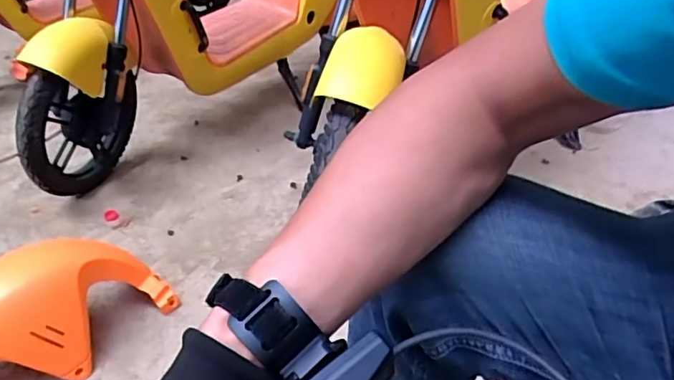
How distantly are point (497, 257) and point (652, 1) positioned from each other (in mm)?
163

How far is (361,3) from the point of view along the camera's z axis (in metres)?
1.064

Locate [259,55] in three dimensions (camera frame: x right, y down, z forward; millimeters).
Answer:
(-234, -393, 1662)

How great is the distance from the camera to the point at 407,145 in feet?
1.042

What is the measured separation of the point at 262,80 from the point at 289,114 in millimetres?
179

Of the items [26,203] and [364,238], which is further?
[26,203]

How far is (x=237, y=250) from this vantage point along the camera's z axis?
1130 mm

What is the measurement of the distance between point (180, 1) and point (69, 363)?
853 mm

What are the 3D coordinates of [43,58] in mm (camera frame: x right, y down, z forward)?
(-620, -275, 1147)

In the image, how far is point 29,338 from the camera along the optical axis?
810 mm

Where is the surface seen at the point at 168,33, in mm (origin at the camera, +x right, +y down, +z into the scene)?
(-396, -362, 1299)

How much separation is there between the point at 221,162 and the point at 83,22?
0.473 metres

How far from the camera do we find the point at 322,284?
0.995ft

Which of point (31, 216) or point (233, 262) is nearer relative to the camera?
point (233, 262)

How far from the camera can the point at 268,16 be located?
5.466 feet

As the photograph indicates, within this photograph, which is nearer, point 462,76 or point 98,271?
point 462,76

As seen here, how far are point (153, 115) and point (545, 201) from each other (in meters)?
1.654

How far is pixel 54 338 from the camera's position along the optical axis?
83.3 cm

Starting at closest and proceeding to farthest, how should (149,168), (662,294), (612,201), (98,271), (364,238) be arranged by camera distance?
(364,238), (662,294), (98,271), (612,201), (149,168)

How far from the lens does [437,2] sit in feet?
3.226

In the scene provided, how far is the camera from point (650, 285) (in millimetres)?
348

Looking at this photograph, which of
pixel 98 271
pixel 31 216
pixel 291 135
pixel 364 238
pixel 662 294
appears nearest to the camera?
pixel 364 238

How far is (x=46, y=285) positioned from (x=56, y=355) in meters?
0.114
